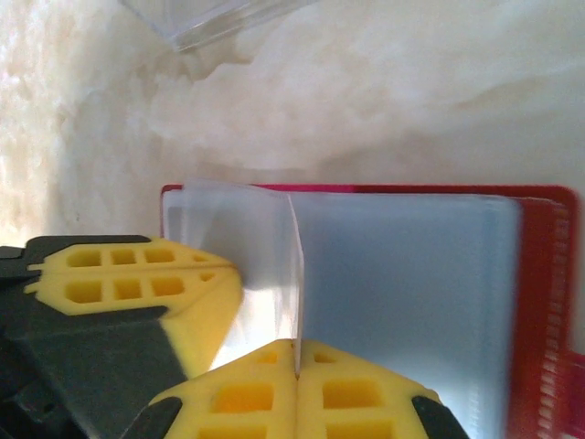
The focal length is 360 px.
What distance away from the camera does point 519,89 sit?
90 mm

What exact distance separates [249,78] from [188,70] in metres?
0.038

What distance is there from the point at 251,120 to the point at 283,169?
2.5 cm

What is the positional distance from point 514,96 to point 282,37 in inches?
3.15

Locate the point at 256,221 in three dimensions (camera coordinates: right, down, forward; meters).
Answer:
(-0.014, -0.001, 0.140)

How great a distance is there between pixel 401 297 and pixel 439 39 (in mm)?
75

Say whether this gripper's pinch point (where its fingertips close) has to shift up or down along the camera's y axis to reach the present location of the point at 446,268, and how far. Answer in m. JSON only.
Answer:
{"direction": "up", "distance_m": 0.023}

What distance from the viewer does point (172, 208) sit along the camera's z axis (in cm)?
16.8

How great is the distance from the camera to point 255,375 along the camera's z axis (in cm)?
7.2

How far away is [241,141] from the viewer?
0.482ft

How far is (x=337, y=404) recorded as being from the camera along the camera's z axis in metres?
0.072

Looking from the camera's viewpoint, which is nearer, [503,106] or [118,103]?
[503,106]

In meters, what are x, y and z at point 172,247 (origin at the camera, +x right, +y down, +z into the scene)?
(-0.046, 0.009, 0.138)

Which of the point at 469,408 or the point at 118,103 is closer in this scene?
the point at 469,408

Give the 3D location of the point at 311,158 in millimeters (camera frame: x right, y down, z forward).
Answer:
(7, -23, 128)

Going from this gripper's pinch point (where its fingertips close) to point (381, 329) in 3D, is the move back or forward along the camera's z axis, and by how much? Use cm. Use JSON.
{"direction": "forward", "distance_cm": 1.9}

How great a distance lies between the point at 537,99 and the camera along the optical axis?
3.48 inches

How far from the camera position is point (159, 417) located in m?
0.058

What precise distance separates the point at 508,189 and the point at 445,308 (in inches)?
1.43

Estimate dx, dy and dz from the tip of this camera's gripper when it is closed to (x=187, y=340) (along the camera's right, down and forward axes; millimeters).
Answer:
(-32, 0, 15)

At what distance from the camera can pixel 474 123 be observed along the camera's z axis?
3.83 inches

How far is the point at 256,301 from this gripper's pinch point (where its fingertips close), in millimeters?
52

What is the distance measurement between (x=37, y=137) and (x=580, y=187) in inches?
12.49

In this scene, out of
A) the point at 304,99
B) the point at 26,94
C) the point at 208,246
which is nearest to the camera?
the point at 304,99

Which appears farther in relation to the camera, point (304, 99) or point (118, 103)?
point (118, 103)

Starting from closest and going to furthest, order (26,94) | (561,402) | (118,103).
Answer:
(561,402)
(118,103)
(26,94)

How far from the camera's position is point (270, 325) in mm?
140
